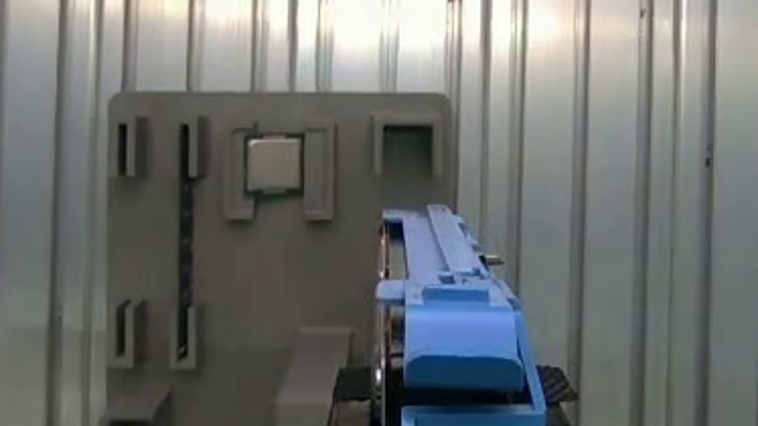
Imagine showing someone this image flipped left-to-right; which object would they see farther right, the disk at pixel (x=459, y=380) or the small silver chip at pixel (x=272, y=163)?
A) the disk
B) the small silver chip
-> B
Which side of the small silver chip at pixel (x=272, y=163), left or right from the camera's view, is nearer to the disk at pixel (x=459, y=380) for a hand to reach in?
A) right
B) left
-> A
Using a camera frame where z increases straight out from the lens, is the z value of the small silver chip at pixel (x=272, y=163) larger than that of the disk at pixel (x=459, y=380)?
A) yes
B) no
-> A
